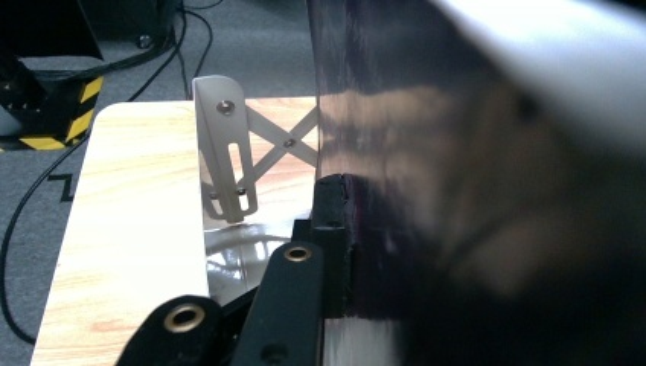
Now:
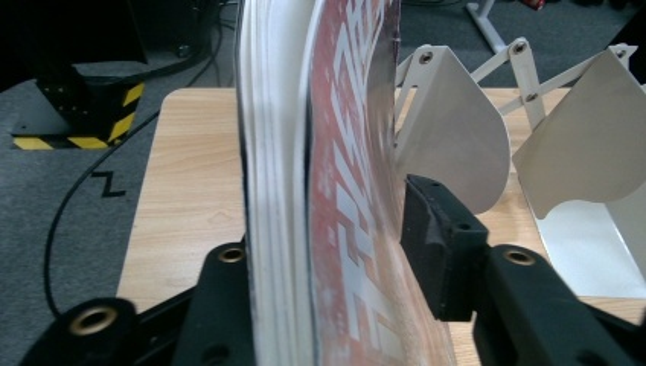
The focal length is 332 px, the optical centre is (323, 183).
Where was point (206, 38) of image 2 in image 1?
[169, 27]
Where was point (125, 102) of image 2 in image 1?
[83, 99]
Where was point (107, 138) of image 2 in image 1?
[64, 137]
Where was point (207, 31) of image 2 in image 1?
[170, 19]
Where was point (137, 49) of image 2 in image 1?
[91, 44]
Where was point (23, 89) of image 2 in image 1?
out of view
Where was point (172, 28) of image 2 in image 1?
[131, 17]
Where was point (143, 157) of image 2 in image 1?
hidden
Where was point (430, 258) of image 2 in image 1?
on the gripper
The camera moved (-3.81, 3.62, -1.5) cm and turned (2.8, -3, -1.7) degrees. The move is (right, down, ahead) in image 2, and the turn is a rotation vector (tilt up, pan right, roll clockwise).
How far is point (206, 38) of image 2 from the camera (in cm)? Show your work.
In image 1: (169, 27)
Lens distortion: small
With the camera's turn undone = (169, 27) rotated by (-2.8, 3, 1.7) degrees = (197, 45)
Shift in x = 197 - 206 = -9 px, too small to triangulate
Depth by eye: about 142.5 cm
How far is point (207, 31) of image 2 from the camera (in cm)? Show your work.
In image 1: (170, 19)
Lens distortion: small
With the camera's turn undone = (170, 19) rotated by (-2.8, 3, 1.7) degrees = (198, 38)
Shift in x = 198 - 207 = -9 px, too small to triangulate
Depth by eye: about 144.7 cm
